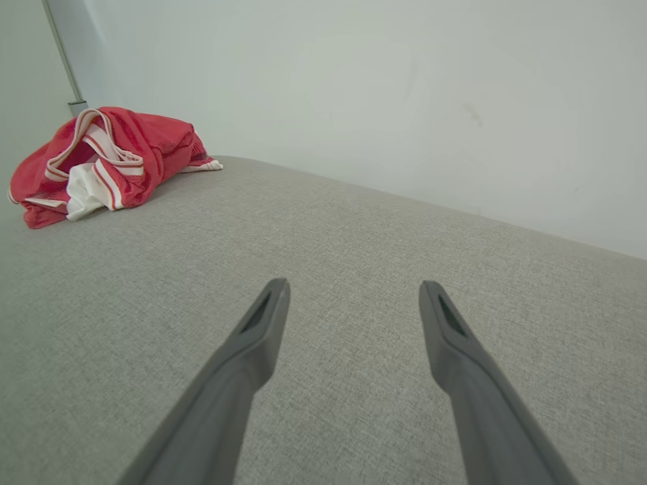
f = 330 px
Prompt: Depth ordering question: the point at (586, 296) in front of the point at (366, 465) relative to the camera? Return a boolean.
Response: False

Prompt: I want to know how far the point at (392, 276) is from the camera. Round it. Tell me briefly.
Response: Approximately 25 cm.

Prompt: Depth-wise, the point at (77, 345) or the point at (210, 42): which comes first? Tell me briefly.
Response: I'd say the point at (77, 345).

